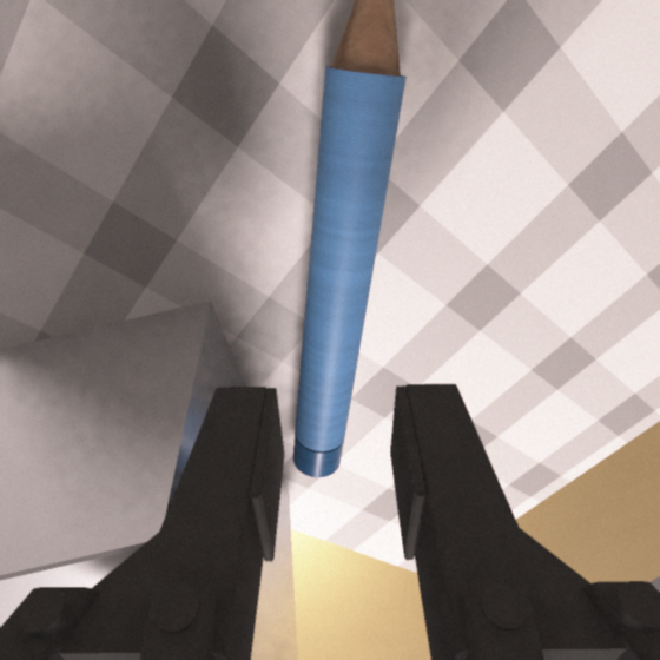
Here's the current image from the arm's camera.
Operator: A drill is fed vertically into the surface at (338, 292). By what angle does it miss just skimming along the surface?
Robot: roughly 81°
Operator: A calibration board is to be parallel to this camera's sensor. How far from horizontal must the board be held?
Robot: roughly 34°
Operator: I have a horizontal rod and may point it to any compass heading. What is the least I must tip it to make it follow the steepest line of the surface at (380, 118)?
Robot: roughly 18°
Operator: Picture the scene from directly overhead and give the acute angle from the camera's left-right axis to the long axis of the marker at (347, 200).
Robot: roughly 84°
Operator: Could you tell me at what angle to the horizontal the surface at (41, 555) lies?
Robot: roughly 90°
